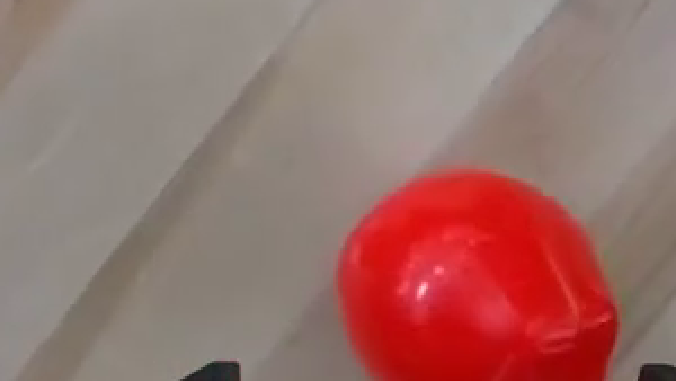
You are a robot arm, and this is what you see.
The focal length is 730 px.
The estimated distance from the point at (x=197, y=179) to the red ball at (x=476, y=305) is 85 mm.
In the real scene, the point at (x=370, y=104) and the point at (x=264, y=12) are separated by 35 mm, point to point.
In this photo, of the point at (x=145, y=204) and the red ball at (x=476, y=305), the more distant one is the point at (x=145, y=204).
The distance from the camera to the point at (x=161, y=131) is 187 mm.
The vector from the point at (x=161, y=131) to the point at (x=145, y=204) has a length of 19 mm.
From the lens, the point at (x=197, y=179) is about 189 mm away.
